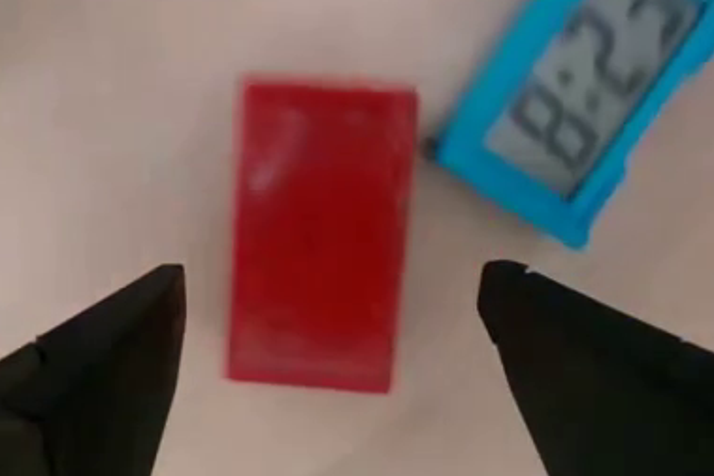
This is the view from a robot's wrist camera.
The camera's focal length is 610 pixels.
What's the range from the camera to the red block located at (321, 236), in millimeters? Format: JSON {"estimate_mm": 120}
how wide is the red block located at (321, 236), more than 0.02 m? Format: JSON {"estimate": true}
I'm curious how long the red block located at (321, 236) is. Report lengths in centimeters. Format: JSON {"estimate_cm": 6.1}
